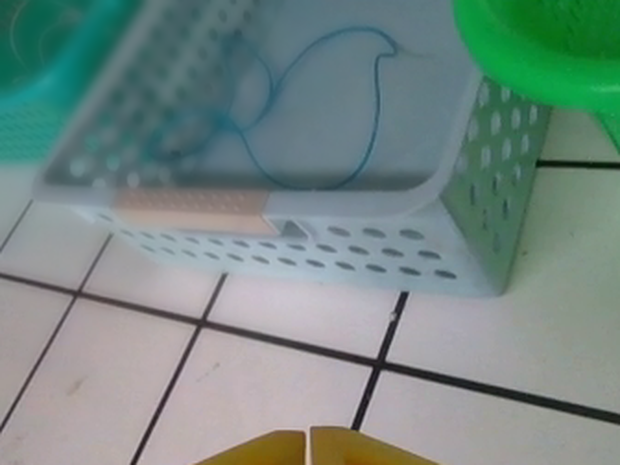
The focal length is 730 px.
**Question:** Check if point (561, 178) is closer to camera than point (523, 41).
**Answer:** Nope

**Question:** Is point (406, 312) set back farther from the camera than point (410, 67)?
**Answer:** Nope

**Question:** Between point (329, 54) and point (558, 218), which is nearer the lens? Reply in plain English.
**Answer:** The nearer one is point (558, 218).

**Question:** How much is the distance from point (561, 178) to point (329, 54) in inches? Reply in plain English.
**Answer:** About 6.6 in.

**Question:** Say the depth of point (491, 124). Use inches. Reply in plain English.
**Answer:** Somewhere near 10.2 in.

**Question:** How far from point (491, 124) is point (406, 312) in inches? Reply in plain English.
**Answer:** My estimate is 3.3 in.

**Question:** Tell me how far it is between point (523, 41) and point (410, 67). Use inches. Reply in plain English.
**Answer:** Approximately 6.3 in.

